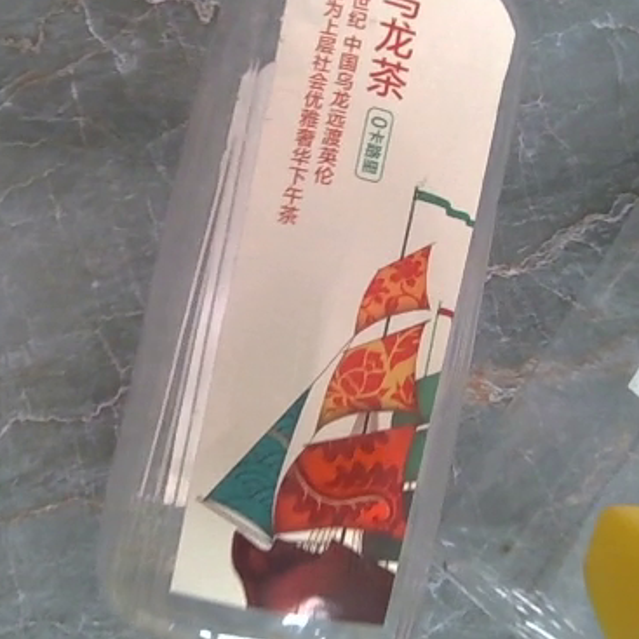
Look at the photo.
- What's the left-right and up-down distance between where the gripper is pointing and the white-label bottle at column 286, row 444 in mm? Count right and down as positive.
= (6, -1)
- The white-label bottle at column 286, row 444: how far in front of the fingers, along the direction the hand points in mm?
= 19
